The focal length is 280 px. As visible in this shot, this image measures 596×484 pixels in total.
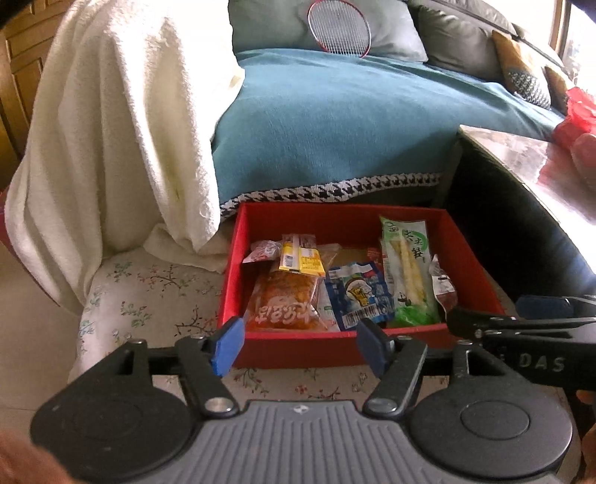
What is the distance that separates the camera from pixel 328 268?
1.063ft

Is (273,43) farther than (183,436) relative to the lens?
Yes

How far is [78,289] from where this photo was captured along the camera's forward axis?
1.083ft

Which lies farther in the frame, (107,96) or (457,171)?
(457,171)

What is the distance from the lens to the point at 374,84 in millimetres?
406

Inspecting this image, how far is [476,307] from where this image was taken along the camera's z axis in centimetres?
27.6

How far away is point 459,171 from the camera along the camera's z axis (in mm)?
380

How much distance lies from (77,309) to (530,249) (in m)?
0.709

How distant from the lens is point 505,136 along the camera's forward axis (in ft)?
1.150

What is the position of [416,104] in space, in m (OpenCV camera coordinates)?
(0.176, -0.233, 0.346)

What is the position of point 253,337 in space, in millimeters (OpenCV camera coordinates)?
(-37, 62, 210)

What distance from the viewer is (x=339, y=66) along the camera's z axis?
0.522m

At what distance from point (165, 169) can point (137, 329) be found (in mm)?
182

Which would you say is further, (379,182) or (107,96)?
(379,182)

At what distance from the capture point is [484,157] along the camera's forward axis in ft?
0.994

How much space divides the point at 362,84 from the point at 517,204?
12.36 inches

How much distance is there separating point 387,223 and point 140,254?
344mm

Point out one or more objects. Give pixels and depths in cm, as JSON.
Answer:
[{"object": "red box", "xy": [460, 264], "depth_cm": 31.2}, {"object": "orange packet", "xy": [283, 301], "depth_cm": 26.9}, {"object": "blue packet", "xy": [359, 294], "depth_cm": 30.4}, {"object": "floral cushion", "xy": [149, 294], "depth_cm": 30.7}, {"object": "white towel", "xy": [111, 130], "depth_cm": 20.6}, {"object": "yellow packet", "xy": [300, 260], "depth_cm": 27.7}]
